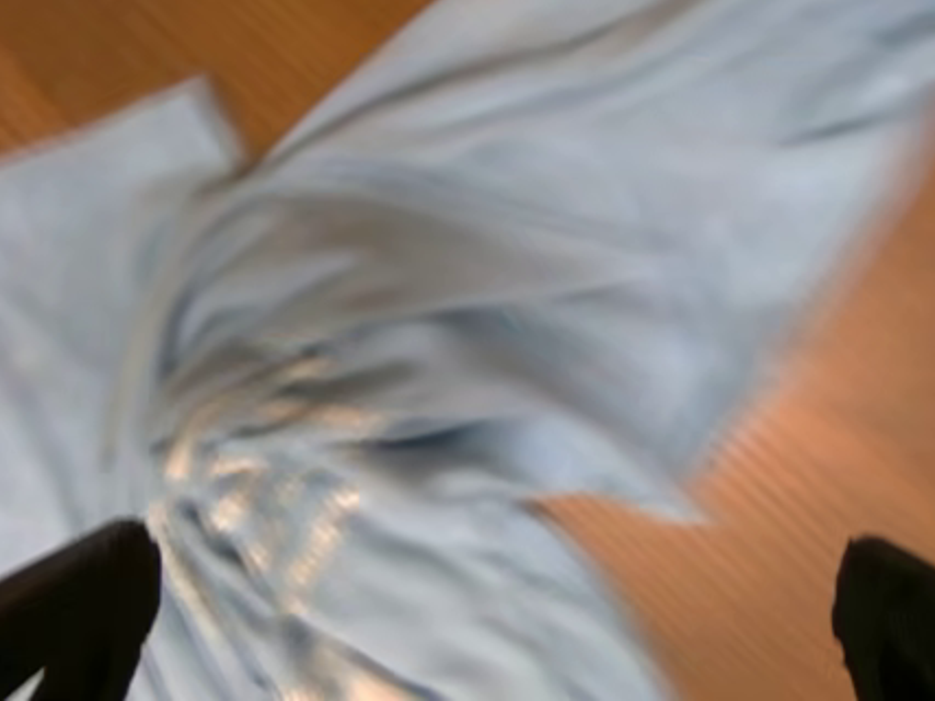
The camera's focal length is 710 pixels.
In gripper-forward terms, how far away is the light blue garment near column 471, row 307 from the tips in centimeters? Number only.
17.1
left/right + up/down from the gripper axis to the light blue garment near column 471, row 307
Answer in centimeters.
left by 1.0 / down by 4.6
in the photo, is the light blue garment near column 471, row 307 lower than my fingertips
no
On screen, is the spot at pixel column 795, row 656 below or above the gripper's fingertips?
below
